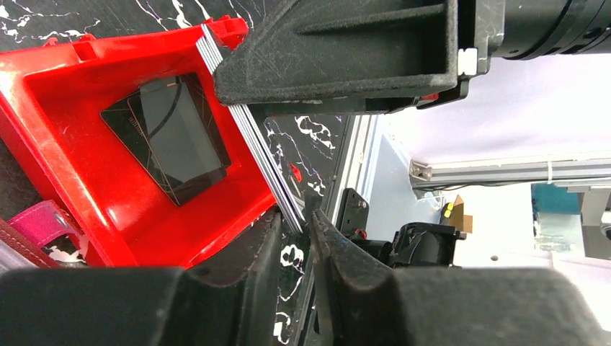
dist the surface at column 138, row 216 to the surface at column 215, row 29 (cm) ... 13
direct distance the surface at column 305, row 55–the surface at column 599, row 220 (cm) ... 88
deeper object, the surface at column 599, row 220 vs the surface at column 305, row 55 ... surface at column 599, row 220
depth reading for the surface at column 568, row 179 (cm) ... 55
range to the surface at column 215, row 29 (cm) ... 19
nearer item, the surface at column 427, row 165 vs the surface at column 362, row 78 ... surface at column 362, row 78
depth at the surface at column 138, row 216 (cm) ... 22
